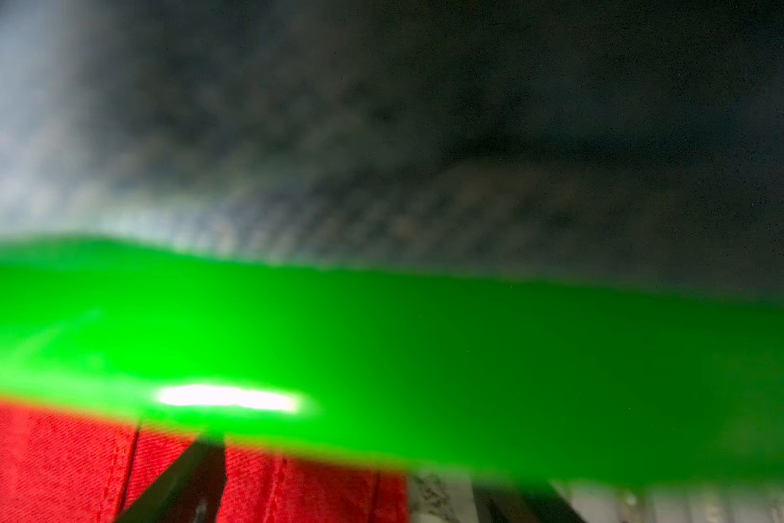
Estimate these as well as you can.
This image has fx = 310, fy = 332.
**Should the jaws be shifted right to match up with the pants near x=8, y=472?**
no

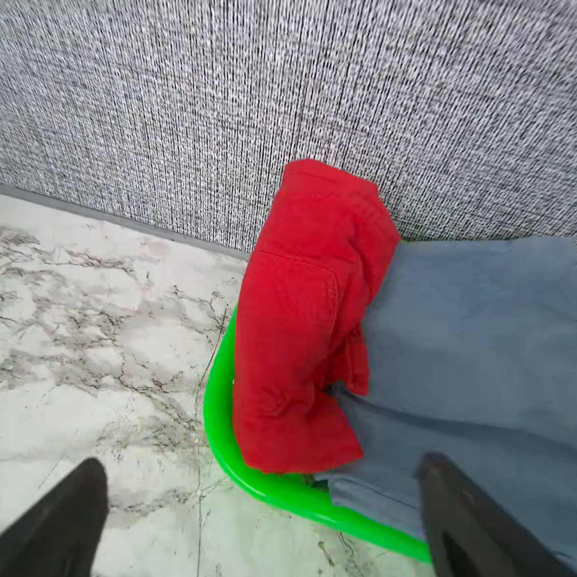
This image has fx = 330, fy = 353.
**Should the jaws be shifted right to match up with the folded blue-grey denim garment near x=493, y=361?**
yes

